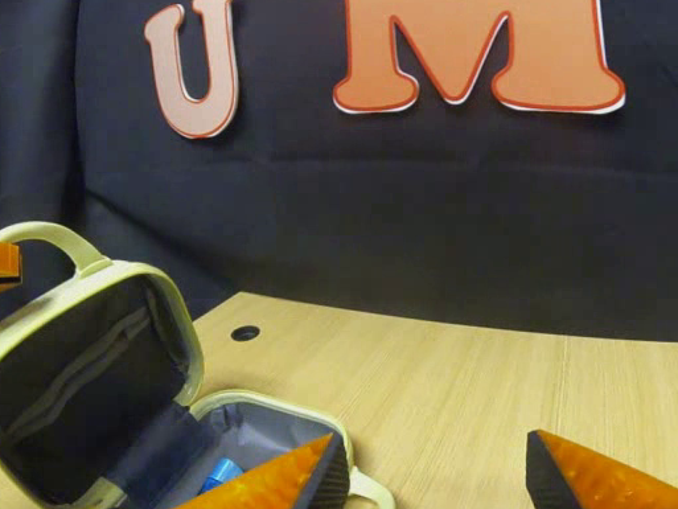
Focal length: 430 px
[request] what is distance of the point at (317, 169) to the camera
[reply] Roughly 60.3cm from the viewpoint.
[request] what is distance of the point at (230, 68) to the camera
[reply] Roughly 59.4cm from the viewpoint.
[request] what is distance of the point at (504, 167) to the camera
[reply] Roughly 46.5cm from the viewpoint.
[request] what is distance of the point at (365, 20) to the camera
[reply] Roughly 45.9cm from the viewpoint.
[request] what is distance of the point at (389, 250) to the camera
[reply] Roughly 62.1cm from the viewpoint.
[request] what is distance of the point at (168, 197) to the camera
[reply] Roughly 80.3cm from the viewpoint.
